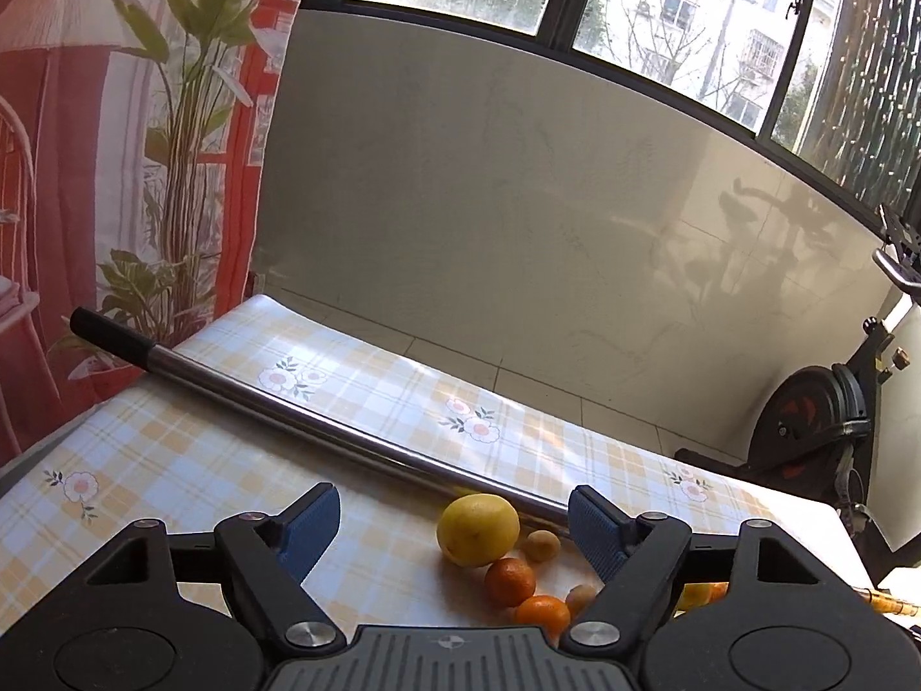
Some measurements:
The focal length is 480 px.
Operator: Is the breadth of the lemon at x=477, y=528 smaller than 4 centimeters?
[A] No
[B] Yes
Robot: A
